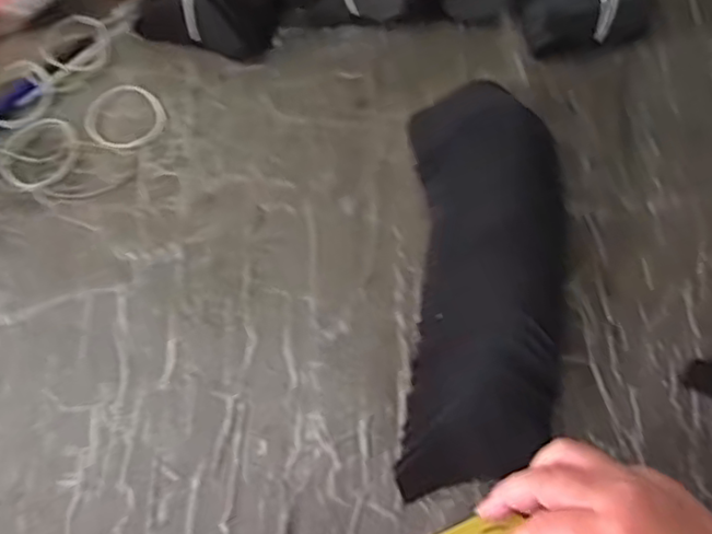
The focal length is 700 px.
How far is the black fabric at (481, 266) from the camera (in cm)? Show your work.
Edge pixels: (492, 81), (478, 481)
Actual size ~ 25.5 cm
Size in pixels = sqrt((492 - 478)**2 + (481 - 81)**2) = 400 px
Distance = focal length * actual size / size in pixels = 700 * 25.5 / 400 = 44.6 cm
